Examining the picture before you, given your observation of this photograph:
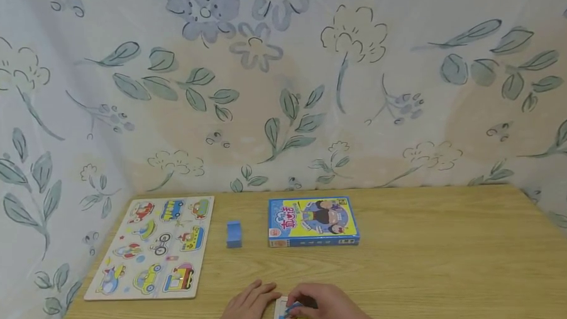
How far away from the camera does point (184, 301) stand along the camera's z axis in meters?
0.53

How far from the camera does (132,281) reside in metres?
0.56

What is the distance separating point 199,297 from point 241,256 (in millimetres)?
121

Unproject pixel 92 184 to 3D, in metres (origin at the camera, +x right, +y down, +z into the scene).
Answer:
(-0.424, 0.061, 0.621)

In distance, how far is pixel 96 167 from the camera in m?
0.63

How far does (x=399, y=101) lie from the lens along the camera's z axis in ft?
2.02

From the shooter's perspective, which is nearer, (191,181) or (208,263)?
(208,263)

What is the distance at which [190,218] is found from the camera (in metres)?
0.70

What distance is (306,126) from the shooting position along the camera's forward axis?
2.093 feet

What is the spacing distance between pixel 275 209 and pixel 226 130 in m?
0.23

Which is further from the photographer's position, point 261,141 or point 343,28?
point 261,141

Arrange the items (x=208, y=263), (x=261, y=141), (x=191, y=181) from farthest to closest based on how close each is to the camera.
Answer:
(x=191, y=181) → (x=261, y=141) → (x=208, y=263)

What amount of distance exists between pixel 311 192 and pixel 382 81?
338 mm

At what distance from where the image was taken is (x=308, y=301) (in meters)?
0.50

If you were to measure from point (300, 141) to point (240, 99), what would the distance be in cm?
16.6

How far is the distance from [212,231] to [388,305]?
395 millimetres

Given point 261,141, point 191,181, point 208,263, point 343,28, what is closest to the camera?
point 343,28

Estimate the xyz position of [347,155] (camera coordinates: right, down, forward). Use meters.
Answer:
(0.147, -0.009, 0.703)

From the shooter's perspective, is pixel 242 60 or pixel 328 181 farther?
pixel 328 181

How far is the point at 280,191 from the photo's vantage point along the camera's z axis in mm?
784

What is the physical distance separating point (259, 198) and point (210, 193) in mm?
134

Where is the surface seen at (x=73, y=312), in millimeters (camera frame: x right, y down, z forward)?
(-405, 324, 513)

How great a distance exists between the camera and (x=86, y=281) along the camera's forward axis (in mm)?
560
